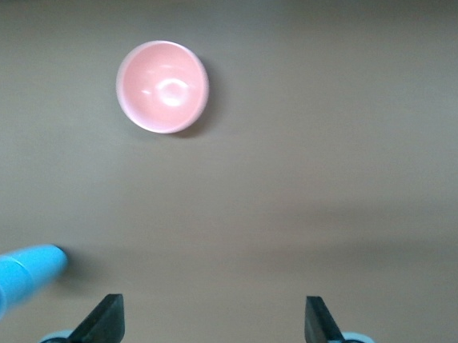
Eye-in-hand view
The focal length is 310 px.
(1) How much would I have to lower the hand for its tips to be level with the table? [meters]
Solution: 0.370
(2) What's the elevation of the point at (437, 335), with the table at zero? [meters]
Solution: 0.000
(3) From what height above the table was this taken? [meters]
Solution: 0.524
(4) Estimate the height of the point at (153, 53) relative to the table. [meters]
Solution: 0.038
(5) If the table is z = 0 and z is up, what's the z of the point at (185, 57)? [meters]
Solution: 0.035
